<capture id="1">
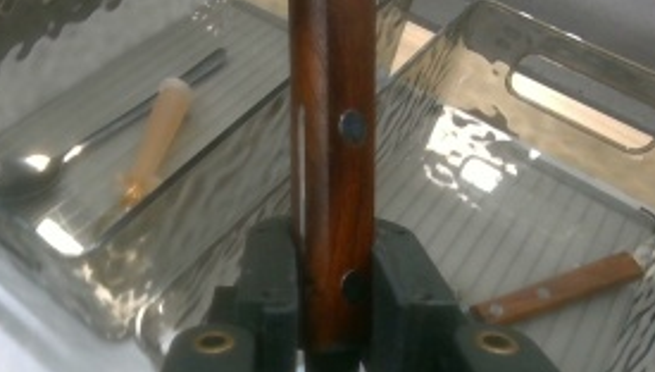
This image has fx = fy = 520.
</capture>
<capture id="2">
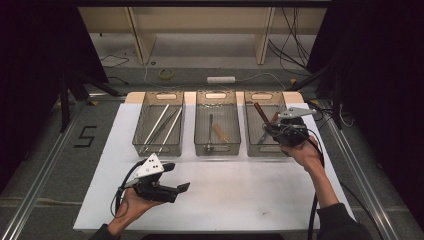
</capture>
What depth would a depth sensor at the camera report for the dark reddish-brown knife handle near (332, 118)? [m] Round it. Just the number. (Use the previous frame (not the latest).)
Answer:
0.08
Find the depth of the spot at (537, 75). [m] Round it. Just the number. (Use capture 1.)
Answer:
0.31
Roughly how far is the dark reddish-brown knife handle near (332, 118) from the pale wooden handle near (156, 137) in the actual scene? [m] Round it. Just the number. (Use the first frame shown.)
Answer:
0.22
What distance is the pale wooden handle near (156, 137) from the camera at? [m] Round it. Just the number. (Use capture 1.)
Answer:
0.28
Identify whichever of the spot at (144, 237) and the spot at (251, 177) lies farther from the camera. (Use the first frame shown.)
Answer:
spot at (251, 177)
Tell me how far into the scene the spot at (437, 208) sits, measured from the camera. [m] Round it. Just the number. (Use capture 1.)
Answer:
0.30
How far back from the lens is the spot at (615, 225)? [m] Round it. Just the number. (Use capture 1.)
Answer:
0.31
